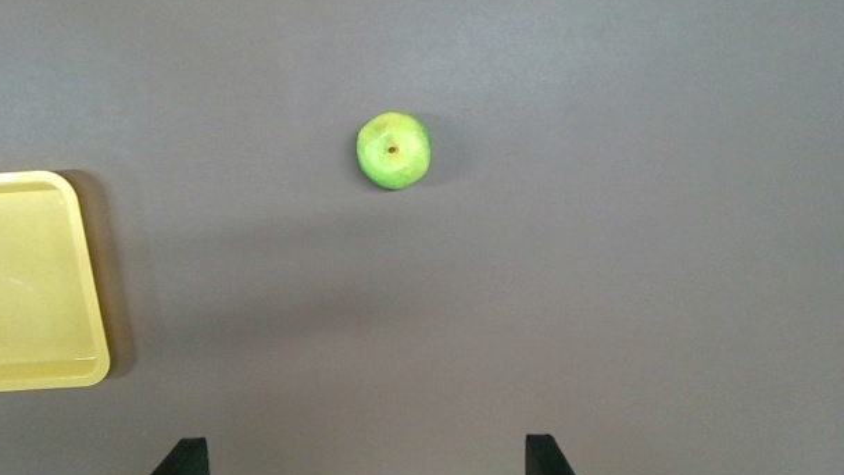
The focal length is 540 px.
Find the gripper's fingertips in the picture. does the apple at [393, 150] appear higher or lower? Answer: higher
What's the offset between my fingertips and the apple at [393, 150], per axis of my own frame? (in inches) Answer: right by 0.2 inches / up by 4.6 inches / forward by 15.7 inches
